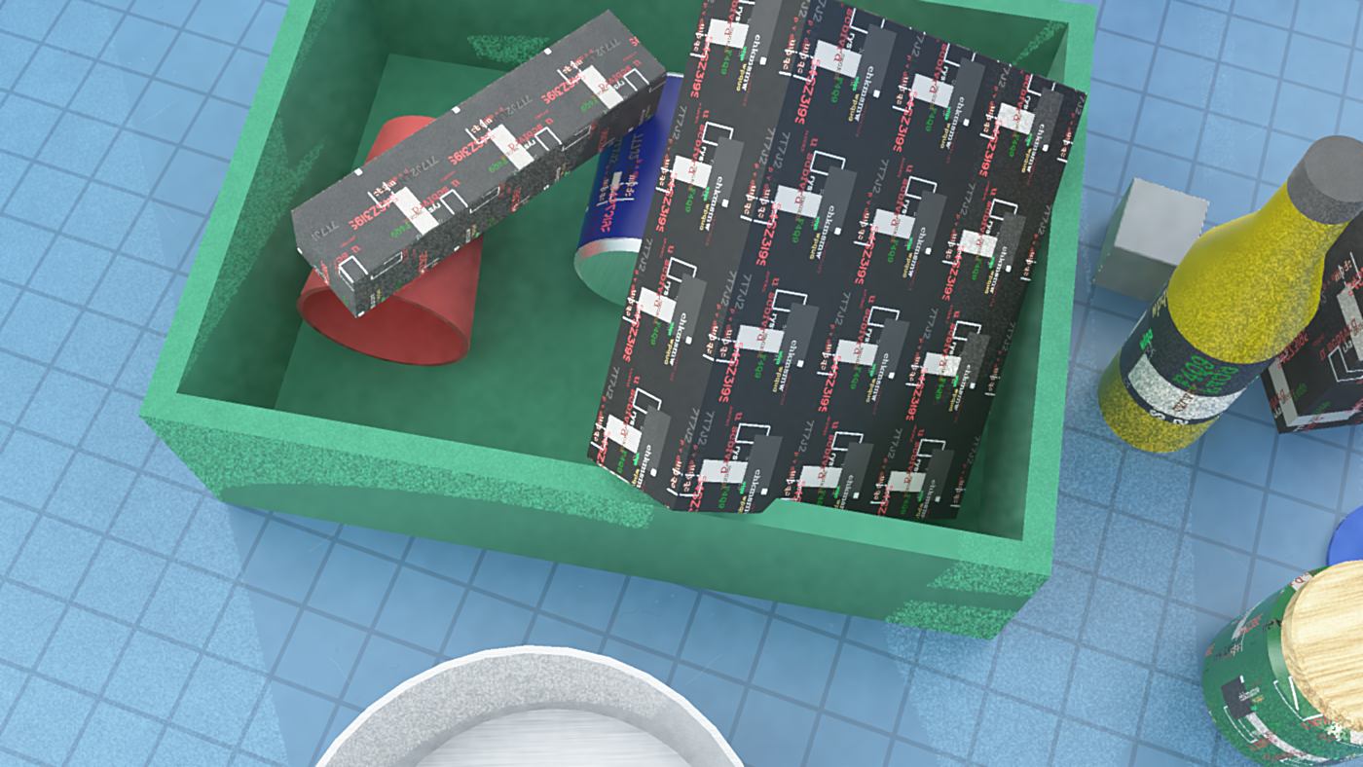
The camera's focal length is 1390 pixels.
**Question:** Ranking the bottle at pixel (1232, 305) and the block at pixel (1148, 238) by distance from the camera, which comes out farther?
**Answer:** The block.

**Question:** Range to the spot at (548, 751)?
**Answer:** Around 26.2 inches.

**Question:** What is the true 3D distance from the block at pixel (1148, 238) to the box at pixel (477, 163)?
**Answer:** Around 13.9 inches.

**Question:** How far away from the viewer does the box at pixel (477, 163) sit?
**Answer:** Around 25.6 inches.

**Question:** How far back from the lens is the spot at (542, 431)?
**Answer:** Around 28.8 inches.

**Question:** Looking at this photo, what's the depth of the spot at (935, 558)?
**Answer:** Around 23.2 inches.

